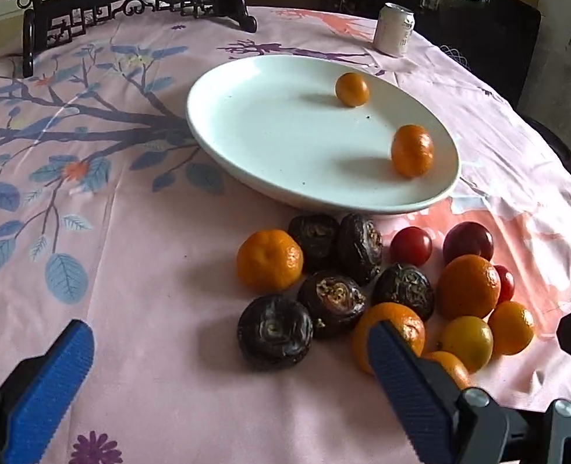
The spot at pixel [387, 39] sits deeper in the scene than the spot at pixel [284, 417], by 378 mm.
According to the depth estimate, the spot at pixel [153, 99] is 344 mm from the camera.
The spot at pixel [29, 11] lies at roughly 354 mm from the camera.
